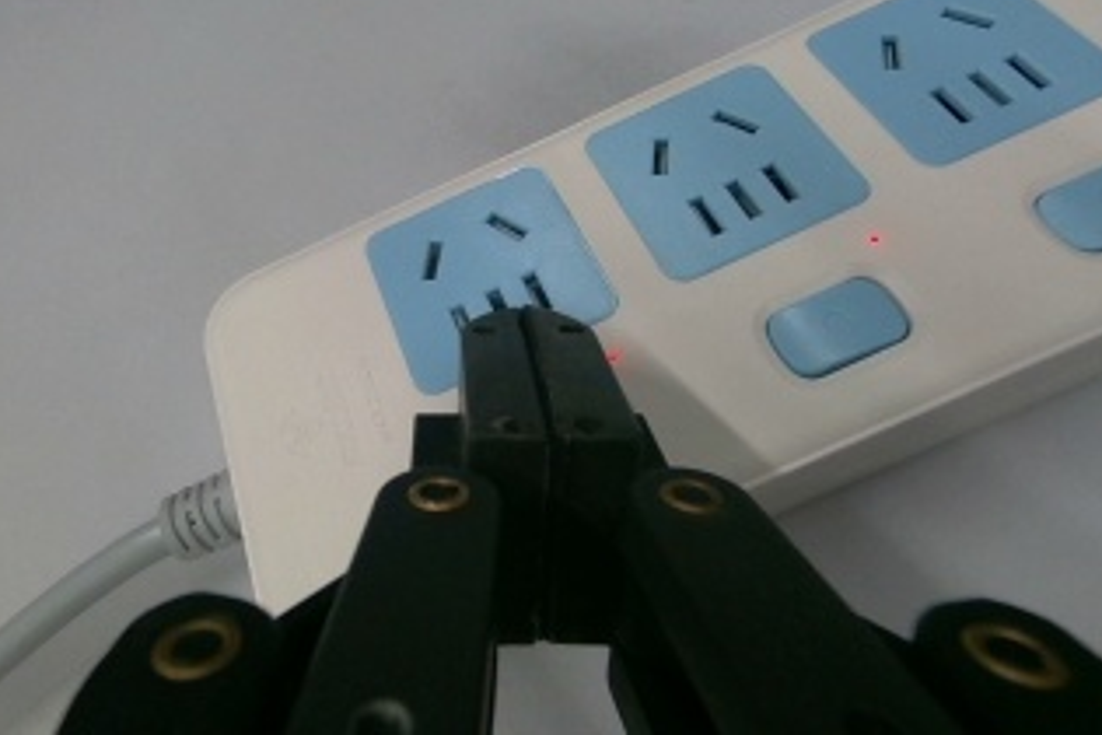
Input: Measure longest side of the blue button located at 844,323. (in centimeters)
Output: Around 1.8 centimeters, longest side.
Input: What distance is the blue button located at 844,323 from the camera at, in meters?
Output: It's roughly 0.107 meters from the lens.
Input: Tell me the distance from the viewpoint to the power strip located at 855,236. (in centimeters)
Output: The power strip located at 855,236 sits about 11.2 centimeters away.
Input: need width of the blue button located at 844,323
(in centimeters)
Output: I'd say 1.1 centimeters.
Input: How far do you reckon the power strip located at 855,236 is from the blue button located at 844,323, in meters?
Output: Around 0.015 meters, point to point.
